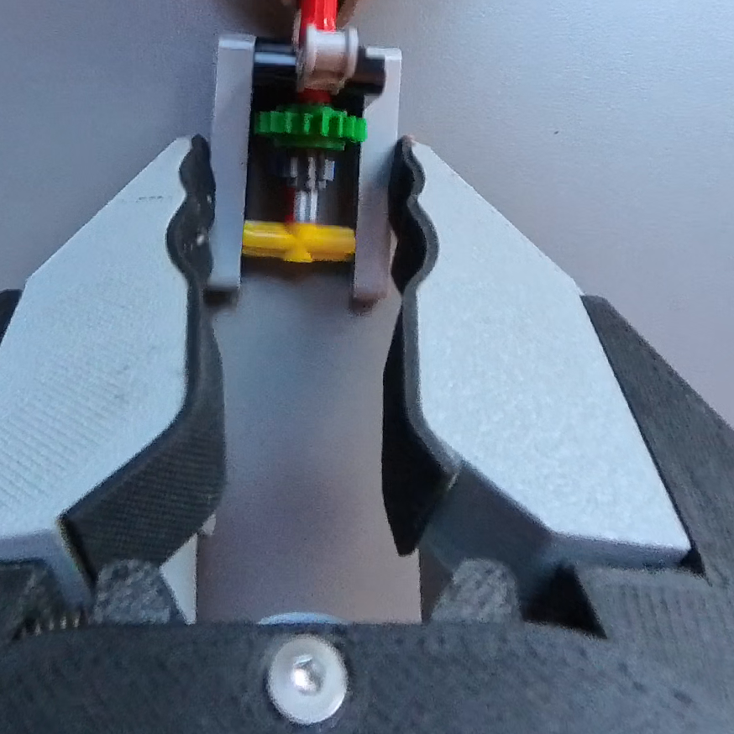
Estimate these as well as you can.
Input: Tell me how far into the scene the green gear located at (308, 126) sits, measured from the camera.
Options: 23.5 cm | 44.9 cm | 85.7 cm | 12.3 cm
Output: 12.3 cm
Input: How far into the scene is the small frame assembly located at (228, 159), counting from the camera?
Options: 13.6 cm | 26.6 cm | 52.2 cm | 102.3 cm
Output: 13.6 cm
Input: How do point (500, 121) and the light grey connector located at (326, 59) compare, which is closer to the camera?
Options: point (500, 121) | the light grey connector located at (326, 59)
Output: the light grey connector located at (326, 59)
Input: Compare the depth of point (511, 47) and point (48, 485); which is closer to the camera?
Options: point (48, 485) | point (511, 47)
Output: point (48, 485)
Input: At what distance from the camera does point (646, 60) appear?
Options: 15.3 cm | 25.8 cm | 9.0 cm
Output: 15.3 cm
